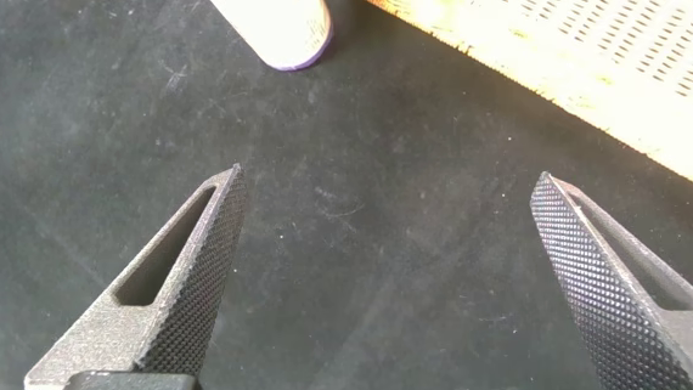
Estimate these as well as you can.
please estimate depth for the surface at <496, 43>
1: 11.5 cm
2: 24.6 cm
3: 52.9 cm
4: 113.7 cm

2: 24.6 cm

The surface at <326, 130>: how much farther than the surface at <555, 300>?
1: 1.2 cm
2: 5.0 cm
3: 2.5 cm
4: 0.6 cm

2: 5.0 cm

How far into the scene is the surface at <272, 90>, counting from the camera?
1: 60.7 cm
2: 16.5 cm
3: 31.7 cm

3: 31.7 cm

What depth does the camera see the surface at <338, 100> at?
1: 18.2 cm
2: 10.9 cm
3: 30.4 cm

3: 30.4 cm

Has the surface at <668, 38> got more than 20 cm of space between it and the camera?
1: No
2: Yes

2: Yes

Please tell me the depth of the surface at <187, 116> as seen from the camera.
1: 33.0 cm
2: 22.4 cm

1: 33.0 cm

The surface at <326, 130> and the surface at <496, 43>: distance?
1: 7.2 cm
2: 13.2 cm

2: 13.2 cm

